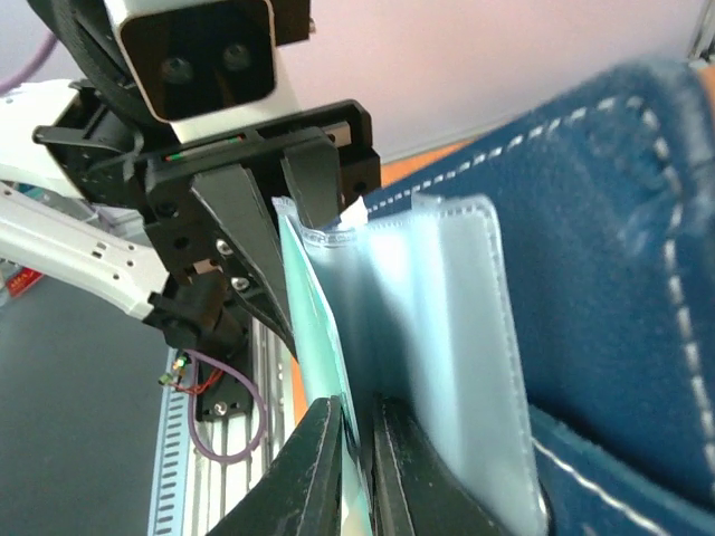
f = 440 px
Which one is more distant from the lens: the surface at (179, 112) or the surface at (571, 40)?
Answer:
the surface at (571, 40)
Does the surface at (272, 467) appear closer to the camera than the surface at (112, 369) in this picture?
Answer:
yes
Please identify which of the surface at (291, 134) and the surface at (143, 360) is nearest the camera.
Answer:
the surface at (291, 134)
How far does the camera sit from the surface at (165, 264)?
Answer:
~18.6 centimeters
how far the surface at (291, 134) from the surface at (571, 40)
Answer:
~63.4 centimeters
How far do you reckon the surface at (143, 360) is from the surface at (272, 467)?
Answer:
~60.3 centimeters
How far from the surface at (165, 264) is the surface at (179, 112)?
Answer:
~6.6 centimeters
